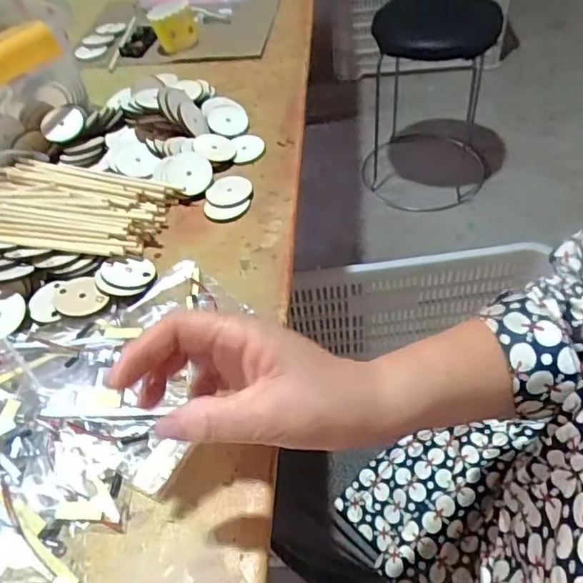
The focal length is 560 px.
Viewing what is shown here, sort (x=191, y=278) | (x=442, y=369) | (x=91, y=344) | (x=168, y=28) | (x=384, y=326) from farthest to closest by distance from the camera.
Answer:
(x=384, y=326), (x=168, y=28), (x=191, y=278), (x=91, y=344), (x=442, y=369)

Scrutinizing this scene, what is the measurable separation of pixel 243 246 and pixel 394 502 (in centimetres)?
28.4

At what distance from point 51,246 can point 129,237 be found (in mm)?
67

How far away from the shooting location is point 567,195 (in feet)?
4.96

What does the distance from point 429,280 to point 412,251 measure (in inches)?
16.35

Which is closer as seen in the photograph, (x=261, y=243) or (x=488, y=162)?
(x=261, y=243)

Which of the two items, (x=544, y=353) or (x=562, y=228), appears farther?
(x=562, y=228)

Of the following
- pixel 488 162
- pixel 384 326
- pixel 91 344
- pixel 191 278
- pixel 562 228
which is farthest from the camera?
pixel 488 162

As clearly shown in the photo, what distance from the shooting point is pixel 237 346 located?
0.28m

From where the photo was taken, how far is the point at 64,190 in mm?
522

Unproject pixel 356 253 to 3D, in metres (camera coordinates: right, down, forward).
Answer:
(0.162, -0.094, 1.401)

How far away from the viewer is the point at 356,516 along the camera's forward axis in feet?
1.80

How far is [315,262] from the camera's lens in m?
1.39

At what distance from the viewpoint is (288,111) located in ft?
2.01

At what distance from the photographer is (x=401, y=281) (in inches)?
41.22

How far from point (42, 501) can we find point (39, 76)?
16.97 inches

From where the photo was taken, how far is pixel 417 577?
1.497ft

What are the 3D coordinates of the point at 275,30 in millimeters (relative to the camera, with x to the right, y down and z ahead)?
(-21, -340, 729)

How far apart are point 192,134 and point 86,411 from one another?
31.0 centimetres

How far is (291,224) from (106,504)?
0.27 meters

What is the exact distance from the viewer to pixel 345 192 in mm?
1563

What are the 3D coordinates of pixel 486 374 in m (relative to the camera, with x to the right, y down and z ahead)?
(0.111, 0.047, 0.319)

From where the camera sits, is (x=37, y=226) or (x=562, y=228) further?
(x=562, y=228)
